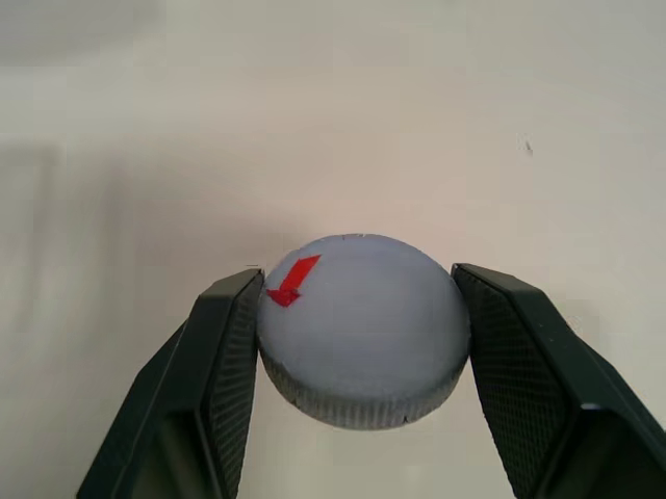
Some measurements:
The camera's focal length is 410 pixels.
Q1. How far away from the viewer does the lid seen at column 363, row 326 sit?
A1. 8.1 centimeters.

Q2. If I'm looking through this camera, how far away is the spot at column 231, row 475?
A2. 6.7 centimeters.

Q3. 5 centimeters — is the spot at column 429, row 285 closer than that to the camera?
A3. No.

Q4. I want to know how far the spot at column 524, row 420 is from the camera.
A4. 6.7 centimeters.

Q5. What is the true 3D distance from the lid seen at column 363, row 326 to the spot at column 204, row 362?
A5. 3.2 centimeters.

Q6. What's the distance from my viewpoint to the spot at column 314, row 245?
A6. 10.0 centimeters.

